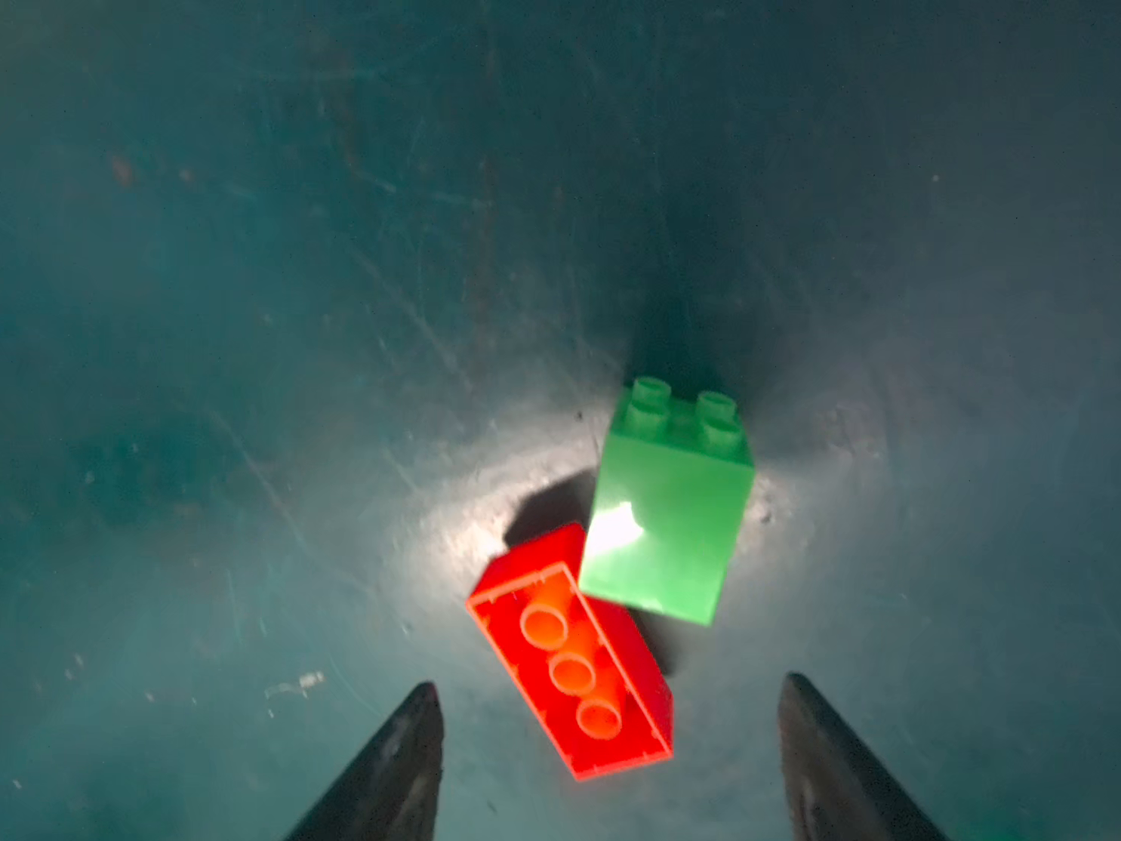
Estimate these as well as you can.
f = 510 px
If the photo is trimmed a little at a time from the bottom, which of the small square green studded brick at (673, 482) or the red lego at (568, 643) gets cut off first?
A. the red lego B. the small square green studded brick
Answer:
A.
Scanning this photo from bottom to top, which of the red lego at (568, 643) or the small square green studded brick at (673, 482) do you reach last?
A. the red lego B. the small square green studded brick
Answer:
B.
